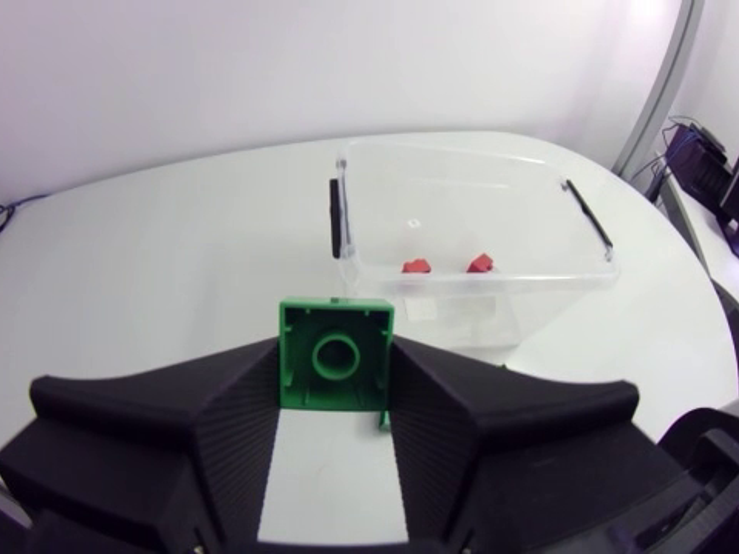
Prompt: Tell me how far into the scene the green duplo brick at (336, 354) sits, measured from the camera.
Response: The green duplo brick at (336, 354) is at a depth of 0.102 m.

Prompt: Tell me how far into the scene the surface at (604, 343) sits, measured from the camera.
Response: The surface at (604, 343) is at a depth of 0.449 m.

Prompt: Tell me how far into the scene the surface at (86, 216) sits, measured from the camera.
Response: The surface at (86, 216) is at a depth of 0.454 m.

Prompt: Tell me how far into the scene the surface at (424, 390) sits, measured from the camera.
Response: The surface at (424, 390) is at a depth of 0.069 m.

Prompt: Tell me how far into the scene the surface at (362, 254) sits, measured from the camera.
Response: The surface at (362, 254) is at a depth of 0.490 m.

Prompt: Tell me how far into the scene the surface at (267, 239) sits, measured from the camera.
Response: The surface at (267, 239) is at a depth of 0.483 m.

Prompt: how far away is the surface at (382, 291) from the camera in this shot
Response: From the lens, the surface at (382, 291) is about 0.250 m away.

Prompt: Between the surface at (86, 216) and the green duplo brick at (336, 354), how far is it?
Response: The green duplo brick at (336, 354) and the surface at (86, 216) sit about 0.606 m from each other.

